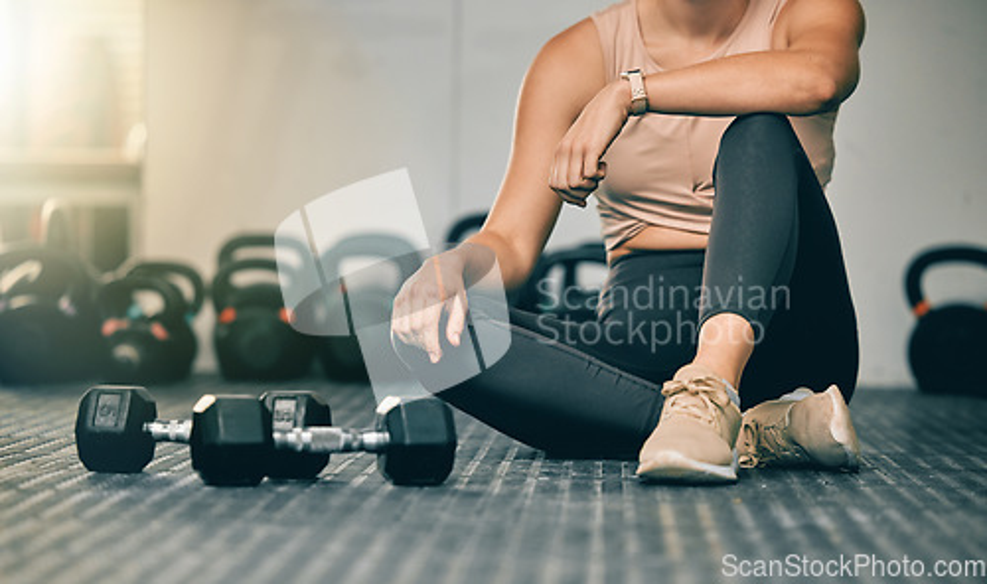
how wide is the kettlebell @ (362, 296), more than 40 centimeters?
no
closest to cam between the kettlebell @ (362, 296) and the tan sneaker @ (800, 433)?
tan sneaker
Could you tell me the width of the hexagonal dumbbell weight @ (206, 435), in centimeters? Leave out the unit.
11.0
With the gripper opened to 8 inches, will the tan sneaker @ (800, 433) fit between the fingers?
yes
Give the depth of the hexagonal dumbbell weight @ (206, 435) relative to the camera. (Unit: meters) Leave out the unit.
1.801
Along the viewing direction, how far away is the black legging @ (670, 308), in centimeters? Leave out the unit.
207.1
